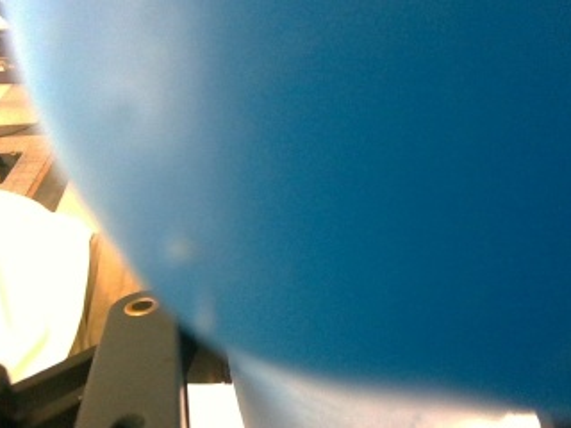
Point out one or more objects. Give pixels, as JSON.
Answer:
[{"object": "bottle", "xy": [422, 168]}]

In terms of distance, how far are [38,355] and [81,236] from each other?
13.7cm

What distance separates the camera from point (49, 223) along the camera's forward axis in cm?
41.3

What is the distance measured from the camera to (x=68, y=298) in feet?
1.244

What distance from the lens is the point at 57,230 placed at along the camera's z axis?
0.413m

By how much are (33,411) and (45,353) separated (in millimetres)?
332

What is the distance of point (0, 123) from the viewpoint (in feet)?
5.056

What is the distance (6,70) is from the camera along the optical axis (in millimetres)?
1756

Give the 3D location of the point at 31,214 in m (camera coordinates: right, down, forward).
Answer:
(-0.257, 0.001, 0.406)

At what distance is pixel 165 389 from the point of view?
5.8 centimetres

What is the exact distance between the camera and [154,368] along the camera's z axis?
0.062 m

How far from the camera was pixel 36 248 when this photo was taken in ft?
1.231

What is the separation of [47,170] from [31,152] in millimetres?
112

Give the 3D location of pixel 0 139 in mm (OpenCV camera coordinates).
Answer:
(-1038, -271, 1470)

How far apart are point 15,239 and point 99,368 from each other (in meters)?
0.375
